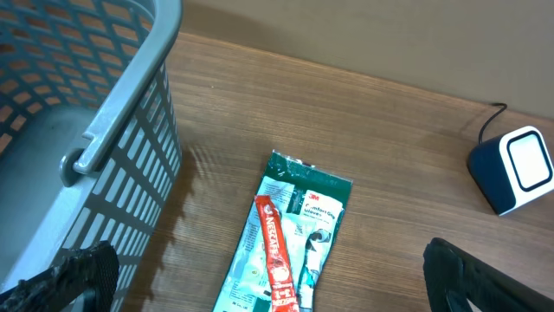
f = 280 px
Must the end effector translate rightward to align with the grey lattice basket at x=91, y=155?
No.
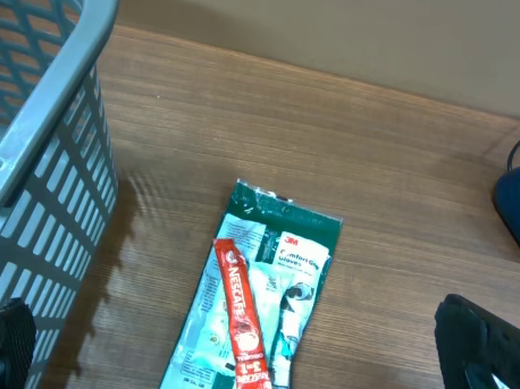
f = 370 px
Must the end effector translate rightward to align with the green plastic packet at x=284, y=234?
Yes.
